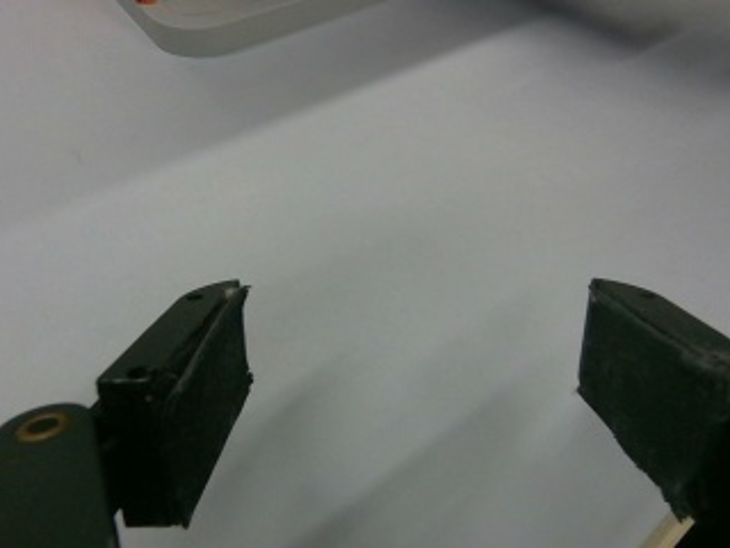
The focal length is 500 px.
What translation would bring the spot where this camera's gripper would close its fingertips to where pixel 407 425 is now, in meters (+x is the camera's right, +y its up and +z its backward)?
(-0.003, -0.029, -0.003)

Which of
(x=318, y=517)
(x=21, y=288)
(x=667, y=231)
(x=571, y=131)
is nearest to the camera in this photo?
(x=318, y=517)

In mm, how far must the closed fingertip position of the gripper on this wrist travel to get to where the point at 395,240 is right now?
39

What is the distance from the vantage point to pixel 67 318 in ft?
0.42

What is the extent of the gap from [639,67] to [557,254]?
12.0cm

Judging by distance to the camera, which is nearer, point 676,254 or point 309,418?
point 309,418

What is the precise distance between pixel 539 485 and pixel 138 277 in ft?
0.38

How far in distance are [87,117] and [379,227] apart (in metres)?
0.11

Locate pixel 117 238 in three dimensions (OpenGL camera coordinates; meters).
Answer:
(-0.072, 0.010, -0.145)

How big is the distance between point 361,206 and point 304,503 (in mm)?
87

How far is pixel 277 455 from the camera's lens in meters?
0.11

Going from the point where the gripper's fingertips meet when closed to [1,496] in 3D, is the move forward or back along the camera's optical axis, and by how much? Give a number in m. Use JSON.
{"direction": "back", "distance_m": 0.060}

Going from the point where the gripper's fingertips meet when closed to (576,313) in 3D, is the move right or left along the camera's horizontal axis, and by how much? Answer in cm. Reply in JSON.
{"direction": "right", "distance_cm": 4.6}

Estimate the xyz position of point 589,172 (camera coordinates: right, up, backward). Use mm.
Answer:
(78, 35, -169)

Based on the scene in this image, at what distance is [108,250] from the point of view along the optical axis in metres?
0.14

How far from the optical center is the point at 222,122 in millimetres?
177

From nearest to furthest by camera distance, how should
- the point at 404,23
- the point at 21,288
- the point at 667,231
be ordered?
the point at 21,288 → the point at 667,231 → the point at 404,23

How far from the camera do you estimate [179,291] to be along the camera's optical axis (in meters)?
0.14

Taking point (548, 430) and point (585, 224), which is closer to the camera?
point (548, 430)

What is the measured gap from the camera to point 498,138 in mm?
178

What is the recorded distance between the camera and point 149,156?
6.53 inches

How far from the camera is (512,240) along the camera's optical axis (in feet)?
0.49

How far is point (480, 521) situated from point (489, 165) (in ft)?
0.37

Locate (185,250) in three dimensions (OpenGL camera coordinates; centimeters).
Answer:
(-5.2, 0.7, -14.3)

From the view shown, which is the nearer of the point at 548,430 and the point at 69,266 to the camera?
the point at 548,430

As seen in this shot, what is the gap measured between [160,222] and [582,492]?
13.3cm

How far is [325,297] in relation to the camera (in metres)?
0.14
